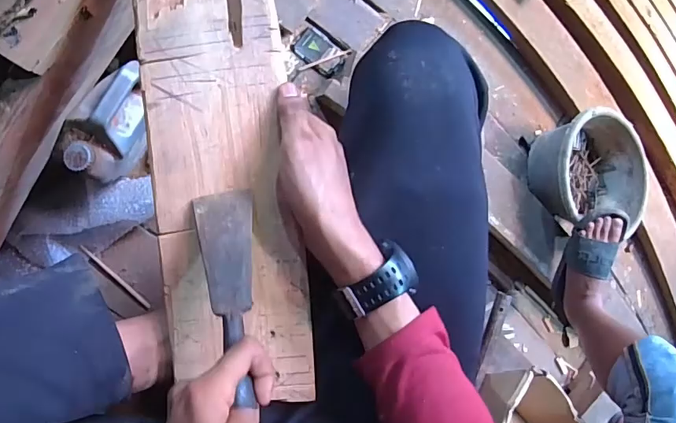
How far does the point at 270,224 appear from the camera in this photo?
1.241ft

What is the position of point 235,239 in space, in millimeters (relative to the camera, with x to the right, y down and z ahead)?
(-75, 20, 350)

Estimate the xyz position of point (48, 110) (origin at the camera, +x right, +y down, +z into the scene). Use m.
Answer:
(-0.338, -0.138, 0.507)

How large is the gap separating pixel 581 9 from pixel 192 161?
3.330 ft

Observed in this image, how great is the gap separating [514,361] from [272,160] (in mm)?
465

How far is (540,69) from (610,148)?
235mm

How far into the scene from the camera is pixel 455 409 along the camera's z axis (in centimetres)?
34.4

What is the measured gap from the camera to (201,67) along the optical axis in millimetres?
370

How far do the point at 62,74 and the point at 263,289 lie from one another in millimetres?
349

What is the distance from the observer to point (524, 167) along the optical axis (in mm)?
1100

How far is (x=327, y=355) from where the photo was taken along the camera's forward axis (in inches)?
16.23

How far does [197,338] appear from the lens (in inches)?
14.75

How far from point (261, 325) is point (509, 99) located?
2.999ft

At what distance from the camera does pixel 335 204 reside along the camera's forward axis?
0.345 metres

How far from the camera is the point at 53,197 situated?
2.642 feet

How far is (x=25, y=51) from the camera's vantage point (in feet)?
1.214

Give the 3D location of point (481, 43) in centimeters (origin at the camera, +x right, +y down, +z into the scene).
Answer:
(34.8, -38.6, 103.8)
